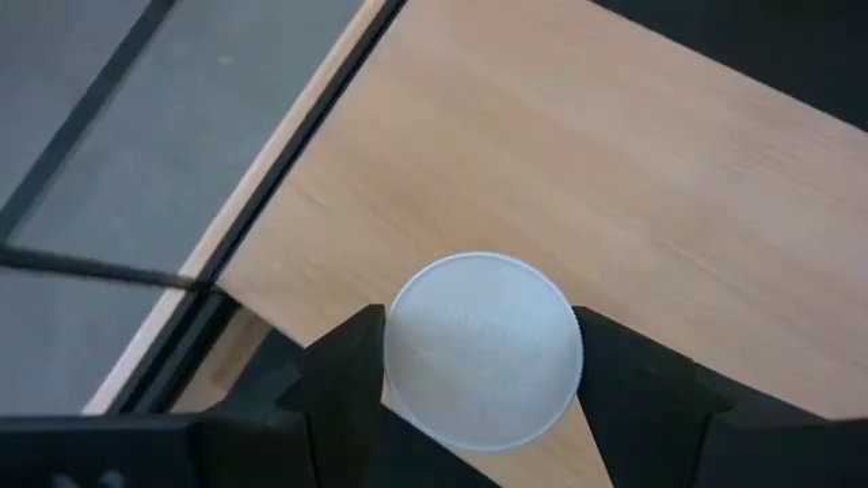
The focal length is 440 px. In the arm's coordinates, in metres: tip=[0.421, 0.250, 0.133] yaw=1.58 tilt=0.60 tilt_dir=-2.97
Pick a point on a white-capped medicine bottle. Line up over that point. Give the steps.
White-capped medicine bottle: at (484, 349)
Spot straight below the gripper: (478, 324)
Error right in the image ≈ 0.002 m
Error up in the image ≈ -0.006 m
Image right, in the arm's axes = (cos(yaw), sin(yaw)) = (cos(1.58), sin(1.58)) = (-0.009, 1.000)
Image up, in the arm's axes = (-sin(yaw), cos(yaw)) = (-1.000, -0.009)
Move = error right × image right + error up × image up = 0.002 × (-0.009, 1.000) + (-0.006) × (-1.000, -0.009) = (0.006, 0.002) m
New position = tip + move = (0.421, 0.250) + (0.006, 0.002) = (0.427, 0.252) m
Length of the move = √(0.006² + 0.002²) = 0.006 m
Lined up to begin with (within 0.02 m)? 0.006 < 0.02, so yes
